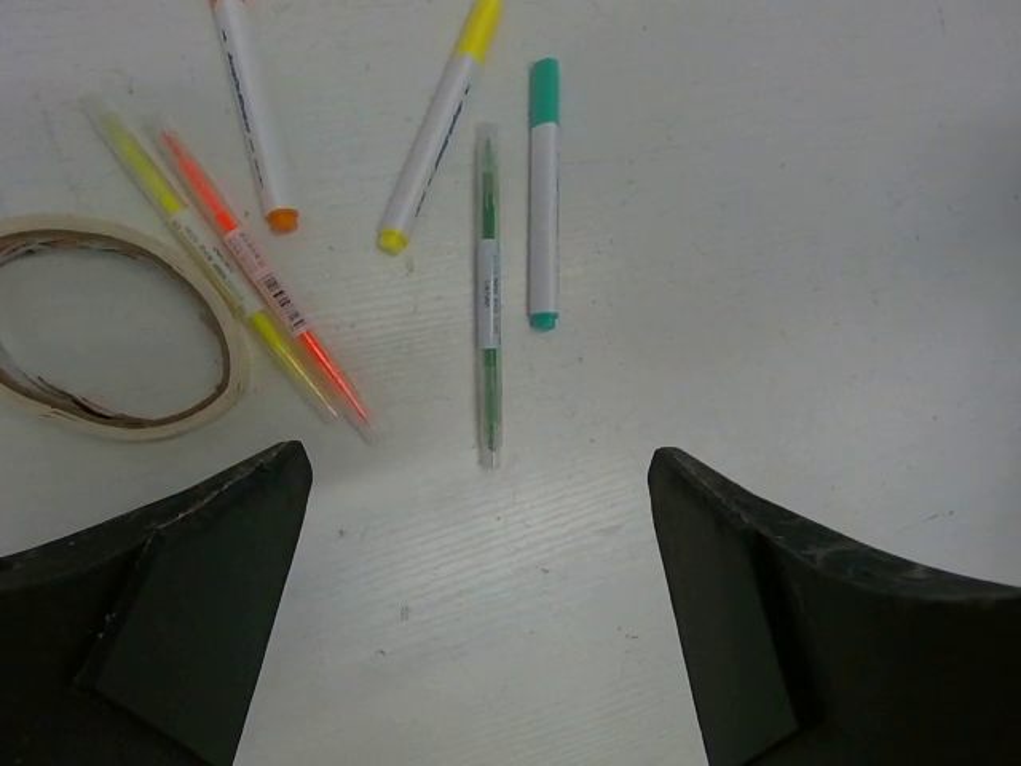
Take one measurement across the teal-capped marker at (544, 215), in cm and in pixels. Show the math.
True size ≈ 12.4 cm
Edge pixels: (544, 59), (544, 331)
Apparent size = 331 - 59 = 272 px
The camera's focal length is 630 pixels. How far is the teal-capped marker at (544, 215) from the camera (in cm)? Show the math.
Distance from the camera = focal length × true size / apparent size = 630 × 12.4 / 272 = 28.7 cm
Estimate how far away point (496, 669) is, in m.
0.284
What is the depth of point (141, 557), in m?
0.084
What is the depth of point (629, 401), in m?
0.303
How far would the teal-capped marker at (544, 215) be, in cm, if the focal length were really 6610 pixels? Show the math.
Distance from the camera = focal length × true size / apparent size = 6610 × 12.4 / 272 = 301.3 cm
